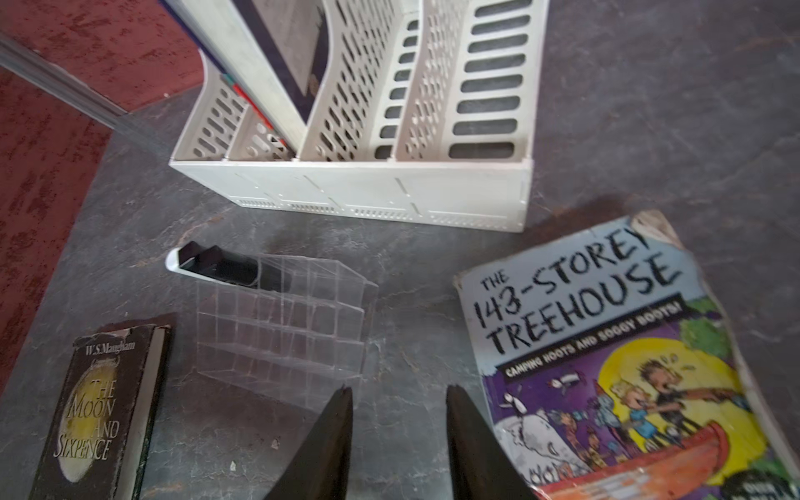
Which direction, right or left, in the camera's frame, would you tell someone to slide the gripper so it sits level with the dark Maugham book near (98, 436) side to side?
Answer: Left.
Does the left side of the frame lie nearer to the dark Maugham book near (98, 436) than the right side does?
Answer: Yes.
